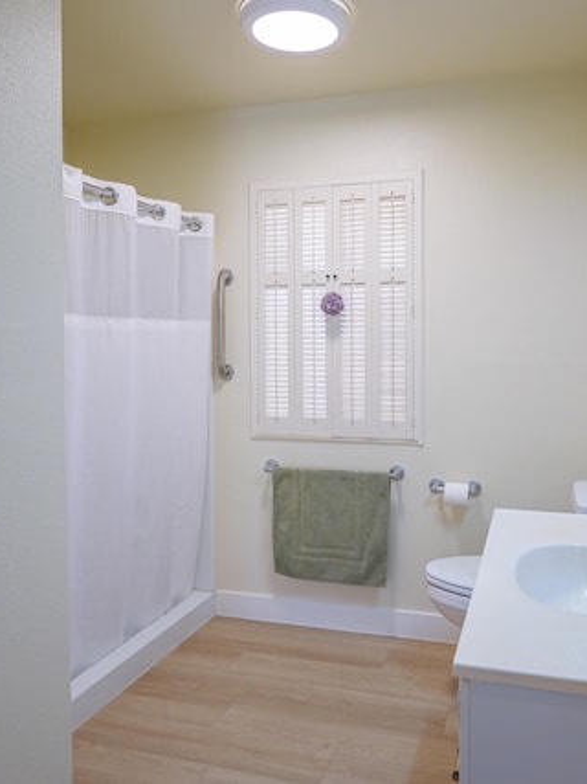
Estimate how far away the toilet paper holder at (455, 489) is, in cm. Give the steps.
Opposite edges: (428, 488), (481, 493)
Physical span ≈ 22.9 cm
Apparent span = √((481 - 428)² + (493 - 488)²) = 53 px
Focal length ≈ 670 px
Distance from the camera = focal length · physical span / apparent span = 670 · 22.9 / 53 = 289.5 cm
